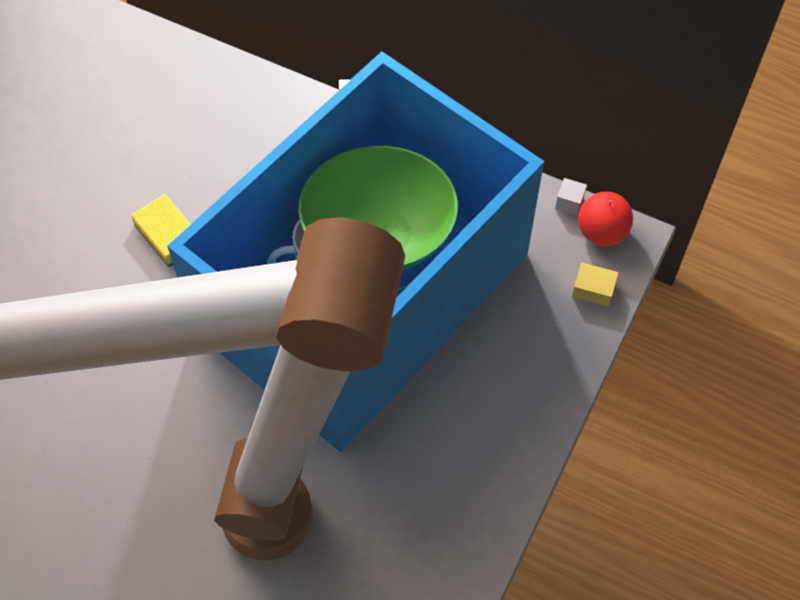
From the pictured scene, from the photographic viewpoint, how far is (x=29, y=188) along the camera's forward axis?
5.743 feet

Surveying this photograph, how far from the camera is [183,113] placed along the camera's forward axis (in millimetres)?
1813

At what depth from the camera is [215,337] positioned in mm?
991

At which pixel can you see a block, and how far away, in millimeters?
(570, 197), 1706 millimeters

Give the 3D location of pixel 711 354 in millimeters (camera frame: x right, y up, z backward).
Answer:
(584, -102, -2342)

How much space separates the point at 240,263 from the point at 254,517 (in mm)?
364

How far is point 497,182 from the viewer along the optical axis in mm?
1592

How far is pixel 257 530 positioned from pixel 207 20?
4.245 feet

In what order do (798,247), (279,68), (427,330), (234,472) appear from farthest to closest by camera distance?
(798,247), (279,68), (427,330), (234,472)

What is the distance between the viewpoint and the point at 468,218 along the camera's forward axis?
1715mm

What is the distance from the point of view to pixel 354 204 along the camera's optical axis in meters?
1.612

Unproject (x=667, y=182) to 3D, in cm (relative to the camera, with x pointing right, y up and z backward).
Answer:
(46.2, 20.3, -215.6)

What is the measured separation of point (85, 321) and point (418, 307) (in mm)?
520

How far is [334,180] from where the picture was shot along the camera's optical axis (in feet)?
5.249

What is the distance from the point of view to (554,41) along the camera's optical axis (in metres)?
1.996

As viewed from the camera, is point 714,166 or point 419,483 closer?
point 419,483

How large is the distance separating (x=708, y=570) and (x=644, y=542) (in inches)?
4.58

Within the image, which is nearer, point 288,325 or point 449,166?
point 288,325
